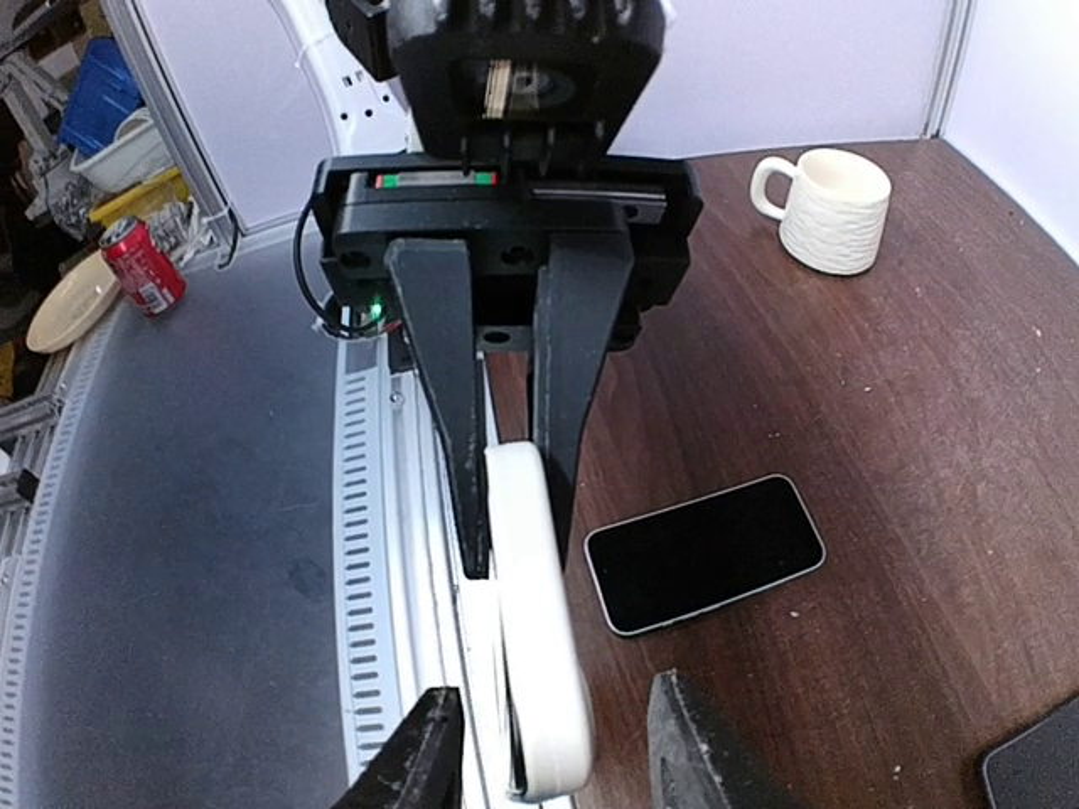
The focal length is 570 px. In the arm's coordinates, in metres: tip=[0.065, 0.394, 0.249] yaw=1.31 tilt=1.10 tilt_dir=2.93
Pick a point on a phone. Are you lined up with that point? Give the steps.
Phone: at (668, 565)
Spot straight below the gripper: (557, 706)
Offset right in the image ≈ 0.047 m
Offset up in the image ≈ 0.117 m
Image right, in the arm's axes = (cos(yaw), sin(yaw)) = (cos(1.31), sin(1.31)) = (0.258, 0.966)
Image up, in the arm's axes = (-sin(yaw), cos(yaw)) = (-0.966, 0.258)
Move = offset right × image right + offset up × image up = 0.047 × (0.258, 0.966) + 0.117 × (-0.966, 0.258) = (-0.101, 0.076) m
New position = tip + move = (0.065, 0.394) + (-0.101, 0.076) = (-0.036, 0.470) m
Distance to move = √((-0.101)² + 0.076²) = 0.126 m
Lined up (within 0.02 m)? 0.126 ≥ 0.02, so no
